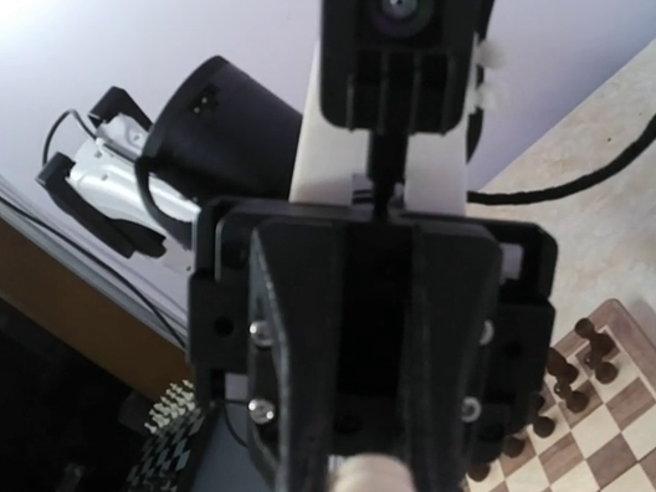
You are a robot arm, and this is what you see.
Query: I'd like to know how much farther the point at x=363, y=185 is than the point at x=435, y=70 from where the camera is. Give it in cm.
Result: Roughly 4.3 centimetres.
Query: Order the point at x=41, y=363 and the point at x=445, y=179 by distance to the camera: which is closest?
Result: The point at x=445, y=179 is nearer the lens.
Query: How far from the camera would you say the point at x=123, y=439 is (cm)?
Result: Its depth is about 329.7 centimetres.
